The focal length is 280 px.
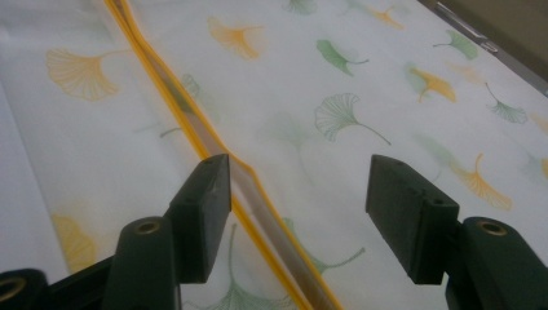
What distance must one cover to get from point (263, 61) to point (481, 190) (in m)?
0.204

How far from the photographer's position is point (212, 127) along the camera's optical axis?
0.186m

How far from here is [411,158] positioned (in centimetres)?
21.8

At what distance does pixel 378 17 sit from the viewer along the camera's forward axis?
1.155 feet

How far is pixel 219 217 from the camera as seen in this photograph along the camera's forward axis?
81 mm

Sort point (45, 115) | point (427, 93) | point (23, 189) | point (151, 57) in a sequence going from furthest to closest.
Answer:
point (427, 93), point (151, 57), point (45, 115), point (23, 189)

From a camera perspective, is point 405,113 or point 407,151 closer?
point 407,151

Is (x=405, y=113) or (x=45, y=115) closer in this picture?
(x=45, y=115)

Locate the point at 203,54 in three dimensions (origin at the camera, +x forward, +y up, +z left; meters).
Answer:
(0.225, 0.080, 0.056)

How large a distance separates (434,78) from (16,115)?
0.356 m

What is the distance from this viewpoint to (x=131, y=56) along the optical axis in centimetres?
20.4

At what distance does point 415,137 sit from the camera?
0.768 ft

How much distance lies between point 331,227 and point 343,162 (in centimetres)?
5.2

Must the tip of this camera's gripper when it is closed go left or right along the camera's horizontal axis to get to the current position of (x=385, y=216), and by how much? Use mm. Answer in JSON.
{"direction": "right", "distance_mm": 27}

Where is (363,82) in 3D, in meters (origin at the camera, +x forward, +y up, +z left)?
(0.262, 0.068, -0.085)

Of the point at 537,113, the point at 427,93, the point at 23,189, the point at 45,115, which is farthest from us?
the point at 537,113

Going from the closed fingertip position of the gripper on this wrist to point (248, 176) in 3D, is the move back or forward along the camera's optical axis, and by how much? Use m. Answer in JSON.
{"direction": "forward", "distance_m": 0.059}

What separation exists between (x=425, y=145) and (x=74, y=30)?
286mm

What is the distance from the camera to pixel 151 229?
0.064m

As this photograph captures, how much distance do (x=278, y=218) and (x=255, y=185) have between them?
0.080 feet

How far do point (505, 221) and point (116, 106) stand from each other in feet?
0.926

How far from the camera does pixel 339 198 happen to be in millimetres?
178

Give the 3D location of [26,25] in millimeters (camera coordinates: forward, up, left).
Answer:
(197, 91, 173)

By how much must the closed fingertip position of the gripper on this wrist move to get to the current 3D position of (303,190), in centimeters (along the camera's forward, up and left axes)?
(6.2, -1.5, -1.0)

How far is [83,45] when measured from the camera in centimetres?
19.9

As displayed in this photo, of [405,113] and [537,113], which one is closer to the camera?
[405,113]

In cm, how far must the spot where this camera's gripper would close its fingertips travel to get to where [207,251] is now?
5.3
